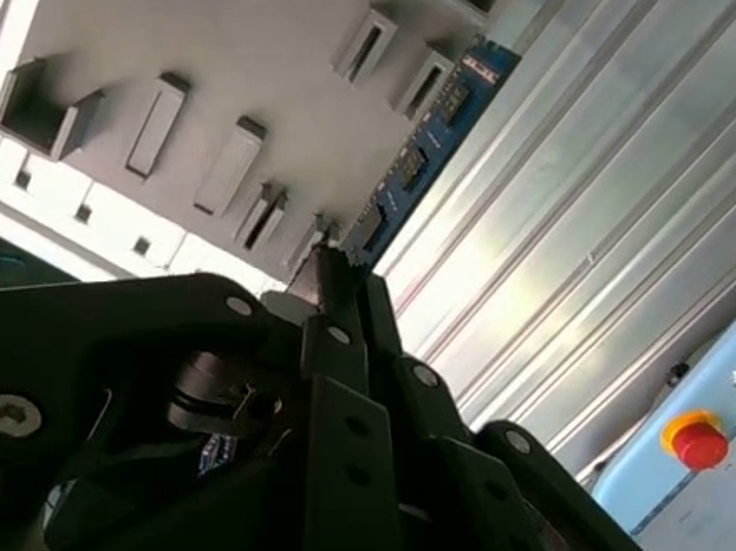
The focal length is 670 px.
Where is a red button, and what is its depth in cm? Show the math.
Position in the image: (699, 444)
Endpoints: (683, 428), (718, 464)
Apparent size = sqrt((718 - 683)**2 + (464 - 428)**2) = 50 px
Physical size ~ 2.9 cm
Distance from the camera = focal length * physical size / apparent size = 670 * 2.9 / 50 = 38.9 cm
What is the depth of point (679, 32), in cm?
33.9
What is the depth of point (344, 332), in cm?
13.0
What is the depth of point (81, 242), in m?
0.413
